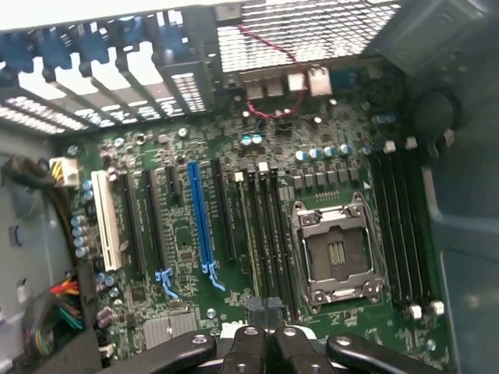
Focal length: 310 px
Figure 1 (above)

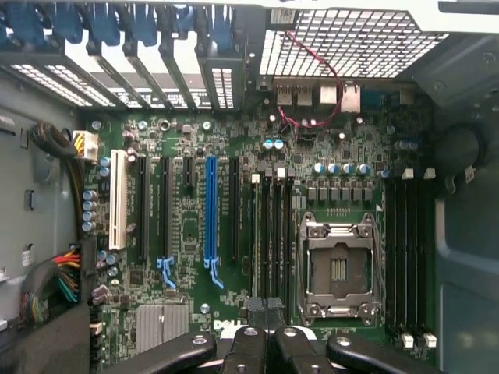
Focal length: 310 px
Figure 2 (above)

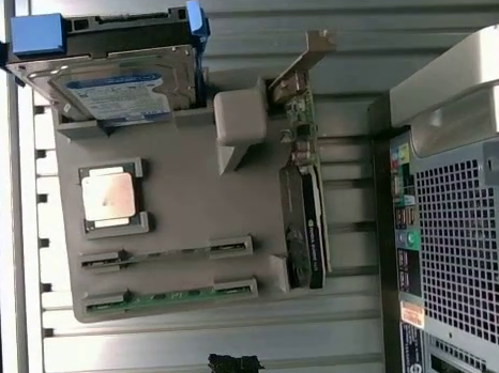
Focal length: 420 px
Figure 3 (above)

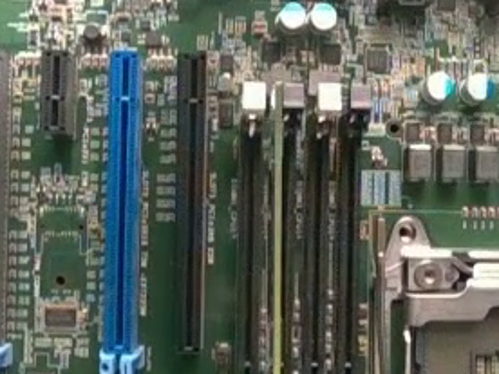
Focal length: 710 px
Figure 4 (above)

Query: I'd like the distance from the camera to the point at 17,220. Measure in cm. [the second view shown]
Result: In camera coordinates, the point at 17,220 has a depth of 21 centimeters.
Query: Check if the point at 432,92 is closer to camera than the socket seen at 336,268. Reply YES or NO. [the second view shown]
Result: YES
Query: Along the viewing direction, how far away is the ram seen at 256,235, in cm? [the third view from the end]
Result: Seen from the camera, the ram seen at 256,235 lies at a depth of 28 centimeters.
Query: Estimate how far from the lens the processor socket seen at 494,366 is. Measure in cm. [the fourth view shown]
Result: The processor socket seen at 494,366 appears at a camera distance of 22 centimeters.
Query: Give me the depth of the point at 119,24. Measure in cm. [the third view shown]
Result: Measured from the camera, the point at 119,24 is 22 centimeters away.
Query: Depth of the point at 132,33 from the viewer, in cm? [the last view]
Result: From where the picture was taken, the point at 132,33 is about 22 centimeters away.
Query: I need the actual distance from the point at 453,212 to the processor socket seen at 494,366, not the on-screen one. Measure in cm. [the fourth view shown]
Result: The estimated distance from the processor socket seen at 494,366 to the point at 453,212 is 5 centimeters.
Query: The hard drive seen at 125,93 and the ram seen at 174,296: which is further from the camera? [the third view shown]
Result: Comparing the hard drive seen at 125,93 with the ram seen at 174,296, the object at greater depth is the ram.
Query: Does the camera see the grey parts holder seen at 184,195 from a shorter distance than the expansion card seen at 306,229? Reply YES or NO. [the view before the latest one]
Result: NO
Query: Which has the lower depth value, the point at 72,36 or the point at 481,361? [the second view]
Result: In the depth comparison of the point at 72,36 and the point at 481,361, the closer one is the point at 72,36.
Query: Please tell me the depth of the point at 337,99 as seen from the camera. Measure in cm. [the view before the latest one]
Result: The range from the camera to the point at 337,99 is 40 centimeters.
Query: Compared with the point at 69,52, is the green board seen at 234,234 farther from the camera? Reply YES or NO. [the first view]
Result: YES
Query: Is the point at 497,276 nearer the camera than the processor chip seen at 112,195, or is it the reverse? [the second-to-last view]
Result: The point at 497,276 and the processor chip seen at 112,195 differ in depth, and the closer of them is the point at 497,276.
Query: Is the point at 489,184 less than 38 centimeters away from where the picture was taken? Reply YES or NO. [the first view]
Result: YES
